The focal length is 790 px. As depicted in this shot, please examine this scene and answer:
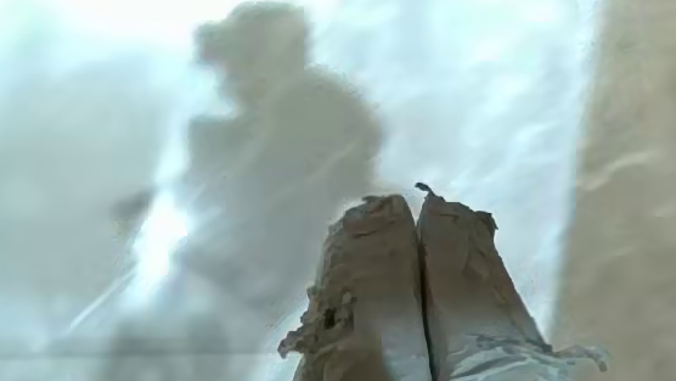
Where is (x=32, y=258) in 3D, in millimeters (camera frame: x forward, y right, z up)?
(486, -190, -43)

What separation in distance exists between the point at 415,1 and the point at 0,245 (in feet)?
0.968

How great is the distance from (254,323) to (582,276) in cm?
22.5

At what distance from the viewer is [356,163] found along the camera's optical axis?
51.1cm

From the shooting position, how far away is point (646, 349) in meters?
0.459

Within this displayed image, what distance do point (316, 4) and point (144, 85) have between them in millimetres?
114

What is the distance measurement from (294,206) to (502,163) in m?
0.142

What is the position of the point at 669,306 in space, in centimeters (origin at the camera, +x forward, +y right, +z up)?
(43.8, 18.9, -6.6)

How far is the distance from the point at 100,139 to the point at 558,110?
11.60 inches

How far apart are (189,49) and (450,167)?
0.182 meters

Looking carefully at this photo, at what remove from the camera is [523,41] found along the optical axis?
1.674 ft

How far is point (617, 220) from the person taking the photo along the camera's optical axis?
19.32 inches

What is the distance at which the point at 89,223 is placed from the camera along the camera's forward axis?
1.599 feet

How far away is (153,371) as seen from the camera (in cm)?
51.8

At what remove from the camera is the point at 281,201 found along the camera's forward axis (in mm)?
507

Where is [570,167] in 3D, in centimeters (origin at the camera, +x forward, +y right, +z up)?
(53.6, 15.9, 1.5)

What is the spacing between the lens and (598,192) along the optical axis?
1.670 ft

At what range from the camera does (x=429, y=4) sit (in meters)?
0.494
